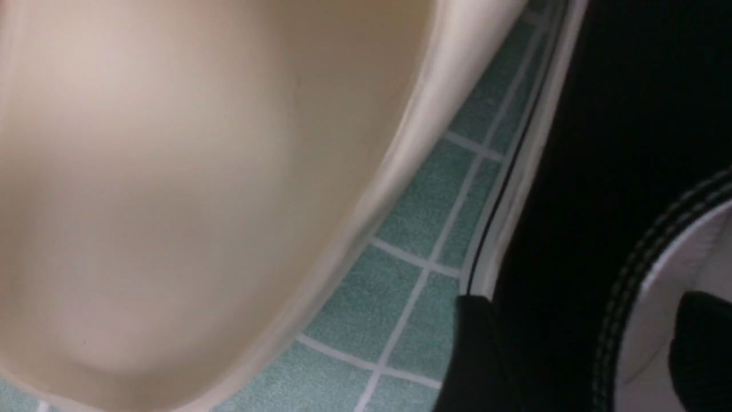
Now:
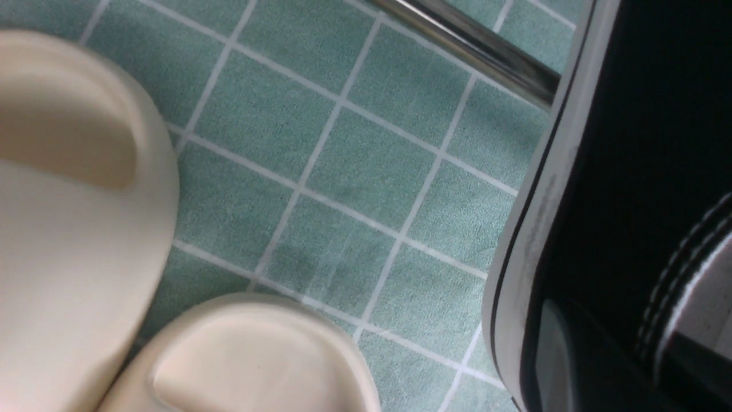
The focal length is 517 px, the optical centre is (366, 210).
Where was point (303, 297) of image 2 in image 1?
out of view
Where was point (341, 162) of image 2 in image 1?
out of view
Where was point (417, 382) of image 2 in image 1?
out of view
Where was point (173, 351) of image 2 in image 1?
out of view
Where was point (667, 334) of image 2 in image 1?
on the gripper
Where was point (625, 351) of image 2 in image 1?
on the gripper
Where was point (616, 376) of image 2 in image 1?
on the gripper
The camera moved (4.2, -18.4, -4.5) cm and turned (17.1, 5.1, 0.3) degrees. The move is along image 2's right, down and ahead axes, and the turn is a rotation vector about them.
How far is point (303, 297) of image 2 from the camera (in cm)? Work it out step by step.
In image 1: out of view, so can't triangulate
Depth by eye ~ 21.0 cm
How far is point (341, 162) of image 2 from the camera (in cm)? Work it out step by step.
In image 1: out of view, so can't triangulate
Depth by eye ~ 21.5 cm
